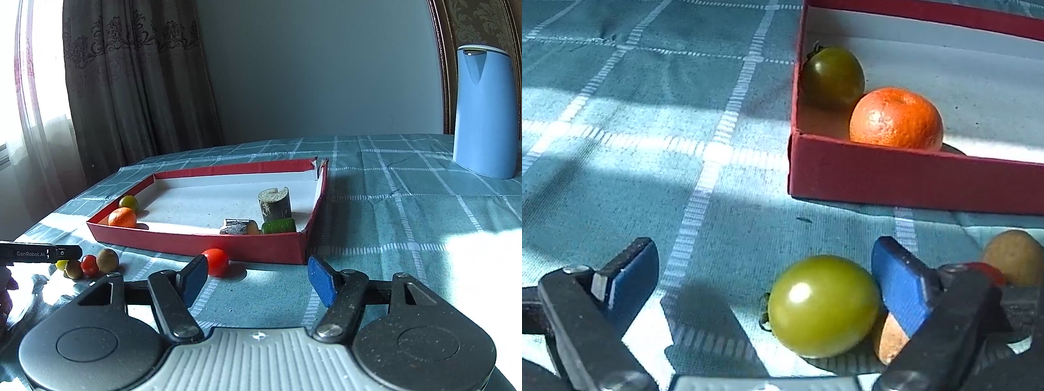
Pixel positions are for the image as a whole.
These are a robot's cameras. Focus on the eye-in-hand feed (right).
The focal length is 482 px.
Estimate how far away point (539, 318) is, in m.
0.087
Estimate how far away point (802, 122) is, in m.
0.248
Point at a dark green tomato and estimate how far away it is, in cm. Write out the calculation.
Location: (832, 78)
Edges: (800, 73), (864, 83)
Size in pixels = √((864 − 800)² + (83 − 73)²) = 65 px
True size ≈ 3.4 cm
Depth = focal length × true size ÷ size in pixels = 482 × 3.4 ÷ 65 = 25.2 cm
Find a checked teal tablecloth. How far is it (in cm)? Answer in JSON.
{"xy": [554, 83], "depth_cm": 27.9}
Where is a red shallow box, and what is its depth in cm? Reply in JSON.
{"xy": [972, 176], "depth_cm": 18.7}
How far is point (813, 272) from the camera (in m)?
0.138
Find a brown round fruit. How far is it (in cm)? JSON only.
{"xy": [1015, 257], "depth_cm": 15.3}
